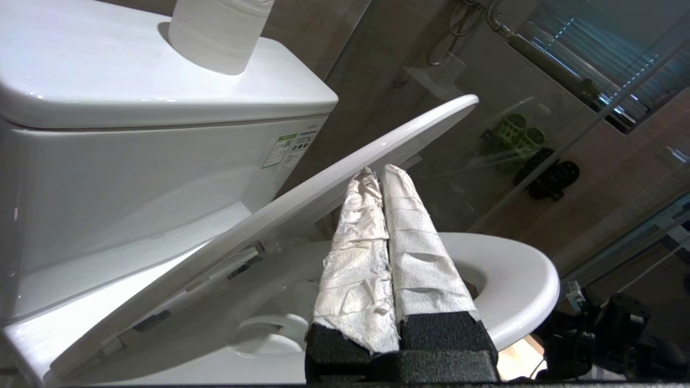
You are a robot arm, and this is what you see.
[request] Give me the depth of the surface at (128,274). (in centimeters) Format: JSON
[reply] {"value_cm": 48.1}
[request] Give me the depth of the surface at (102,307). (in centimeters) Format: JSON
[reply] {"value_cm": 45.9}
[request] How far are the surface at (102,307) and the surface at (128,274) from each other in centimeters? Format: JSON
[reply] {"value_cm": 5.0}
